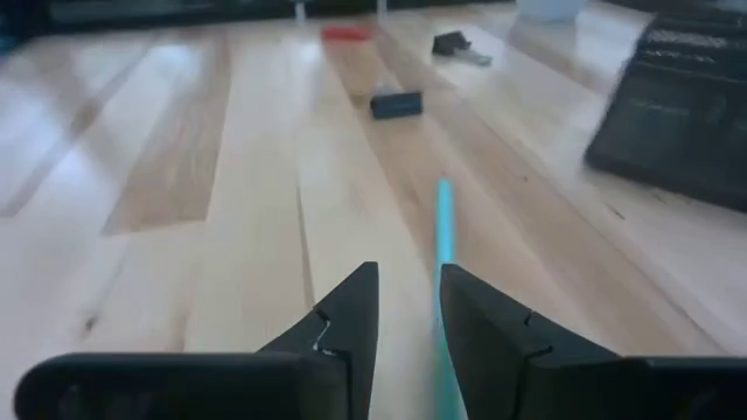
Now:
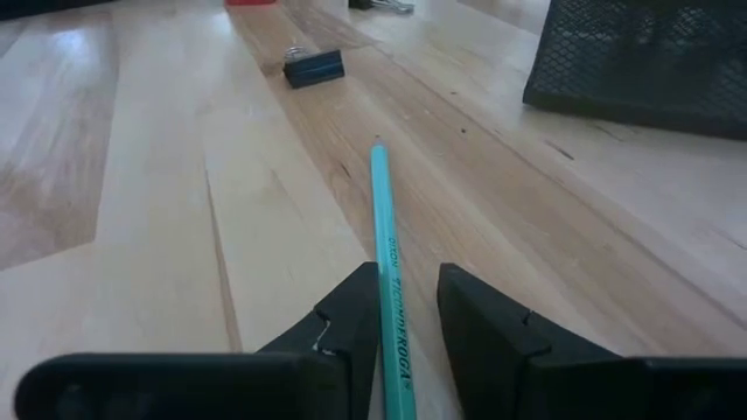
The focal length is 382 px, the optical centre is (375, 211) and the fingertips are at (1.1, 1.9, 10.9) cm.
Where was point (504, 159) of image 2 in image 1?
[560, 210]
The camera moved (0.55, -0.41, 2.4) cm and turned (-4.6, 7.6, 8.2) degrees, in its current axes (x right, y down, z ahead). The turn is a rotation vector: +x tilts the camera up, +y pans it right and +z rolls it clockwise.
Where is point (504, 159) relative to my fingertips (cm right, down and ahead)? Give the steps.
In image 1: (560, 210)
Lens distortion: small
Corrected for the turn = (560, 210) rotated by (4.6, -7.6, -8.2) degrees = (498, 158)
Parallax in x = 498 - 504 = -6 px, too small to triangulate
Depth ≈ 12.9 cm
Right of the camera = (x - centre x) · depth / focal length = (504 - 375) · 12.9 / 382 = 4.4 cm
Down from the camera = (y - centre y) · depth / focal length = (159 - 211) · 12.9 / 382 = -1.8 cm
Offset = (right, down, depth) - fingertips = (4.4, -1.8, 12.9) - (1.1, 1.9, 10.9) = (3.3, -3.7, 2.0) cm
Would the fingertips close on that exact spot? no
